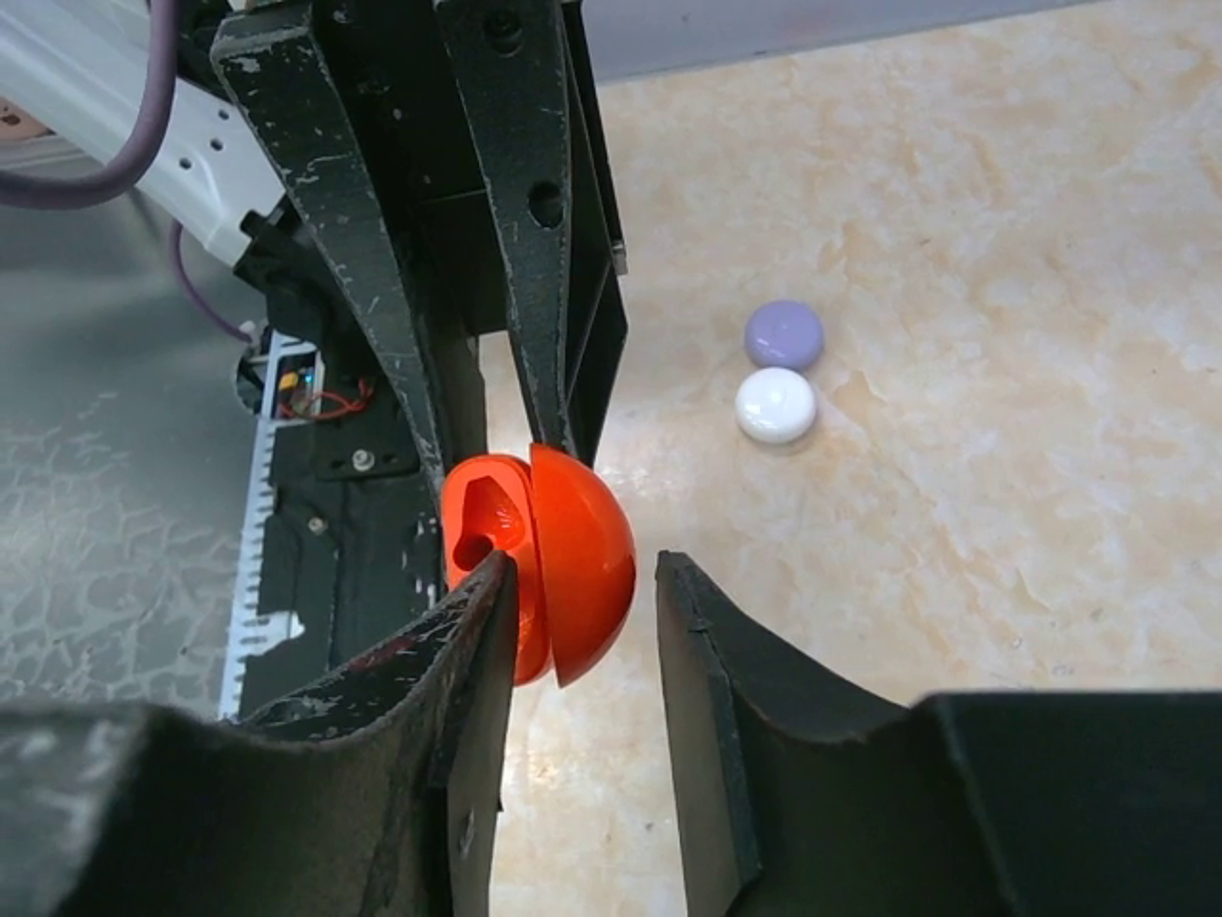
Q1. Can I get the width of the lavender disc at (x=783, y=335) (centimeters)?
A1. ~4.9 cm

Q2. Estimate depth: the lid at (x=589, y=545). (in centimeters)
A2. ~14.2 cm

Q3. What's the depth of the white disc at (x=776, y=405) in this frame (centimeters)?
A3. ~44.9 cm

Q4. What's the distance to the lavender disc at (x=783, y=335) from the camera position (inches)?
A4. ~18.5 in

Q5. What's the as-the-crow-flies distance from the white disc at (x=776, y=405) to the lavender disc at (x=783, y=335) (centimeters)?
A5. ~5.2 cm

